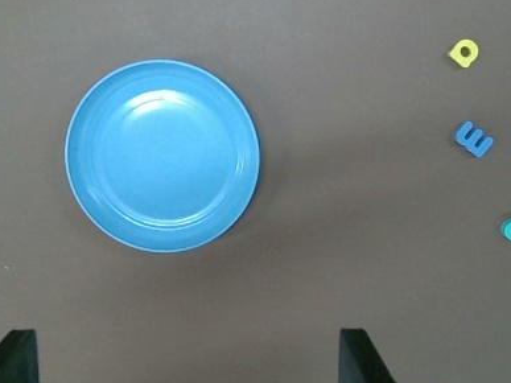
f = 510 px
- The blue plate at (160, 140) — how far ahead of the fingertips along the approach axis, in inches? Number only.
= 15
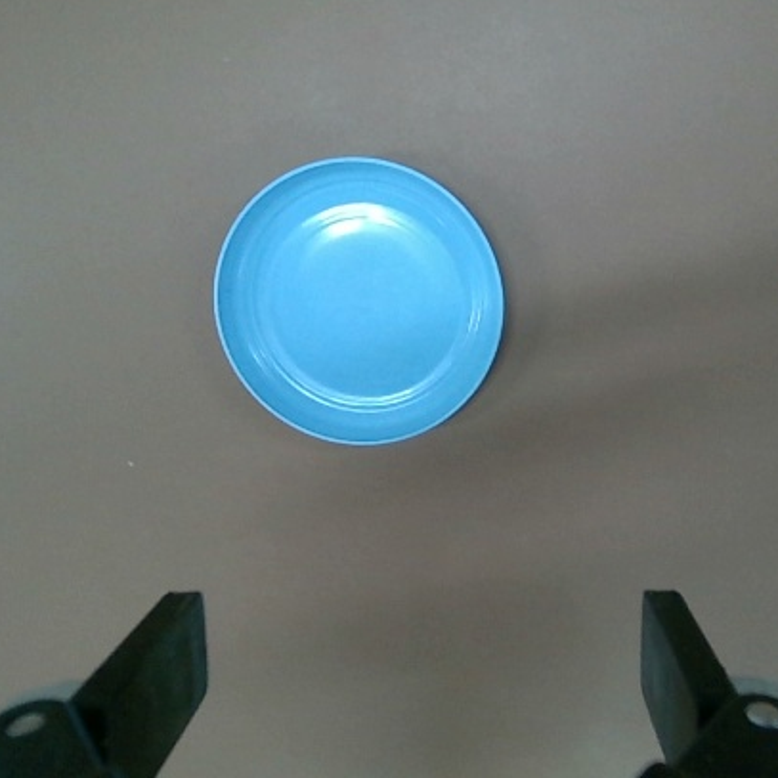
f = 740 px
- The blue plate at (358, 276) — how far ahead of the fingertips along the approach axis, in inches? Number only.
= 14
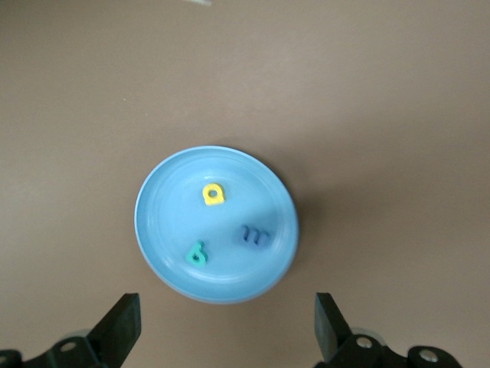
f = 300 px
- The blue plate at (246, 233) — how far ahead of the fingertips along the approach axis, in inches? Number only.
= 8
